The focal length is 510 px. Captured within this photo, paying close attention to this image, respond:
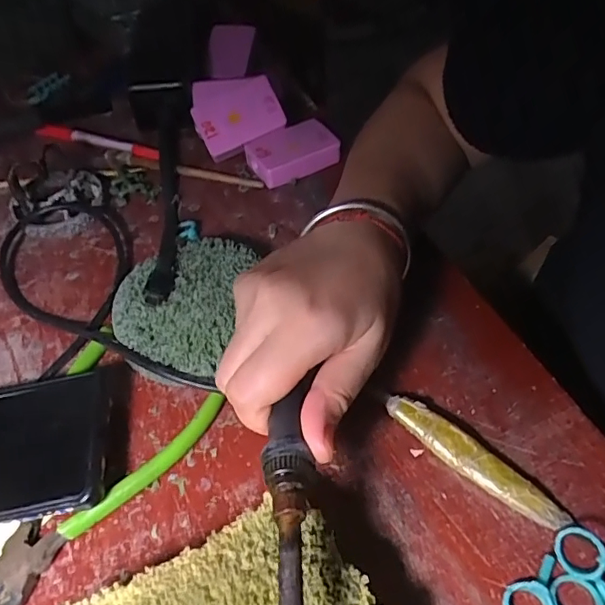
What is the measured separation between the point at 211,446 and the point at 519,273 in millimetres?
334

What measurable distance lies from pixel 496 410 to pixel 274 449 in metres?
0.140

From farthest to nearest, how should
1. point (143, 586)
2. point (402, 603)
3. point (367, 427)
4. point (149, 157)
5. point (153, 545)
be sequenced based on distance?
1. point (149, 157)
2. point (367, 427)
3. point (153, 545)
4. point (402, 603)
5. point (143, 586)

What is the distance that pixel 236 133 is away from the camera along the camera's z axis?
0.426 m

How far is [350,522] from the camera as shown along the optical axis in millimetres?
250

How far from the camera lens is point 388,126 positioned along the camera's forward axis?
362 mm

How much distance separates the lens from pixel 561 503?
25.0 cm

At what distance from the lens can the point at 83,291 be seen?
360 mm

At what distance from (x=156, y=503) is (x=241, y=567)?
3.02 inches

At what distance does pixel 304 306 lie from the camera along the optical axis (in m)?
0.222

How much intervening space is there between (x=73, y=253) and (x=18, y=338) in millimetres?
77

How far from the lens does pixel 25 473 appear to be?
0.838 ft

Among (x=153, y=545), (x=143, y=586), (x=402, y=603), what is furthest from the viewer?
(x=153, y=545)

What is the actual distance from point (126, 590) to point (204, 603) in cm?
3.3

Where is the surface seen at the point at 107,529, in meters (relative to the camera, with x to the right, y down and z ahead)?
(-0.098, 0.114, 0.256)

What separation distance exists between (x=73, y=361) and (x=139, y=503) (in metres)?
0.104

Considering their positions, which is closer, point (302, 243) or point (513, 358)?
point (302, 243)

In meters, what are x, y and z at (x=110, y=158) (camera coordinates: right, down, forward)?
(-0.163, -0.122, 0.443)

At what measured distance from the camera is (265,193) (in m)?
0.413

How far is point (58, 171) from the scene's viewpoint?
424 mm

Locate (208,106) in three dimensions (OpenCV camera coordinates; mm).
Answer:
(-75, -156, 415)

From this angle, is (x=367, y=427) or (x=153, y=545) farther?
(x=367, y=427)

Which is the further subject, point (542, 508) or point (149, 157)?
point (149, 157)
